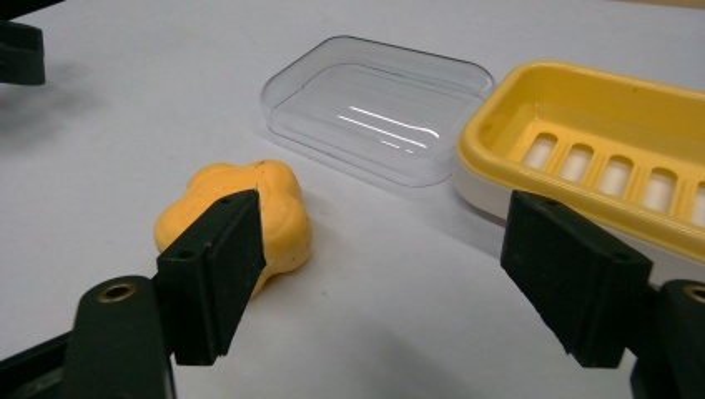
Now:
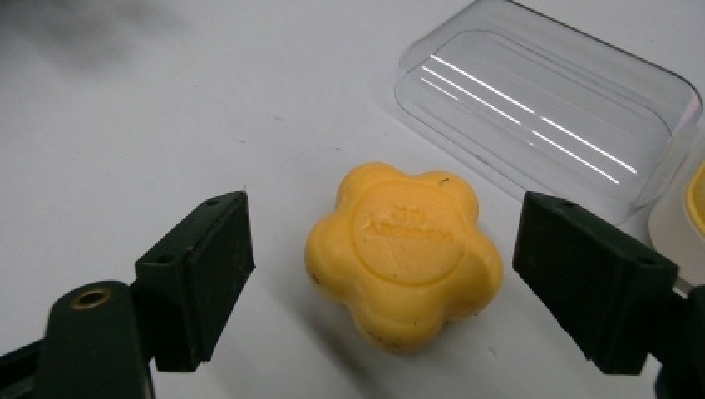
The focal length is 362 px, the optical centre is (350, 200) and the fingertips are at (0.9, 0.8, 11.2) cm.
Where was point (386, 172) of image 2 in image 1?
[218, 167]
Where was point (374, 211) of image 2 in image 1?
[202, 194]
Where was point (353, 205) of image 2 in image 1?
[188, 193]
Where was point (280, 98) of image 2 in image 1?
[173, 143]
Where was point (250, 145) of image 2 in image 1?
[146, 181]
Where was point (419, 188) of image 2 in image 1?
[240, 172]
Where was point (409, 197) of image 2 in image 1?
[231, 179]
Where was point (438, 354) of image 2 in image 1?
[275, 304]
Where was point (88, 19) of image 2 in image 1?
[27, 114]
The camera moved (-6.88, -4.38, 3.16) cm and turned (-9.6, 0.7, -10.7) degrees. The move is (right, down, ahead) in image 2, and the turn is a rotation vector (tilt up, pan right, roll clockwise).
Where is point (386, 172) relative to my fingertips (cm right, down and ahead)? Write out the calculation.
Match in image 1: (218, 167)
Lens distortion: small
Corrected for the turn = (218, 167) rotated by (9.6, -0.7, 10.7) degrees = (223, 79)
Shift in x = 223 - 386 = -163 px
Pixels from centre = 223 - 350 = -127 px
Depth = (focal length × move right - pixels from centre × move ahead) / shift = (362 × (-6.88) - (-127) × 3.16) / (-163) = (-2490.56 - (-401.32)) / (-163) = -2089.24 / (-163) = 12.8 cm
Right of the camera = (x - centre x) × depth / focal length = (386 - 350) × 12.8 / 362 = 1.3 cm
Down from the camera = (y - centre y) × depth / focal length = (172 - 200) × 12.8 / 362 = -1.0 cm
From the fingertips = (right, down, depth) - fingertips = (1.3, -1.0, 12.8) - (0.9, 0.8, 11.2) = (0.4, -1.8, 1.6) cm
Between the fingers? no
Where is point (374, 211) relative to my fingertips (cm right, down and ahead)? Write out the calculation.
Match in image 1: (202, 194)
Lens distortion: small
Corrected for the turn = (202, 194) rotated by (9.6, -0.7, 10.7) degrees = (203, 104)
Shift in x = 203 - 374 = -171 px
Pixels from centre = 203 - 350 = -147 px
Depth = (focal length × move right - pixels from centre × move ahead) / shift = (362 × (-6.88) - (-147) × 3.16) / (-171) = (-2490.56 - (-464.52)) / (-171) = -2026.04 / (-171) = 11.8 cm
Right of the camera = (x - centre x) × depth / focal length = (374 - 350) × 11.8 / 362 = 0.8 cm
Down from the camera = (y - centre y) × depth / focal length = (211 - 200) × 11.8 / 362 = 0.4 cm
From the fingertips = (right, down, depth) - fingertips = (0.8, 0.4, 11.8) - (0.9, 0.8, 11.2) = (-0.1, -0.4, 0.6) cm
Between the fingers? maybe
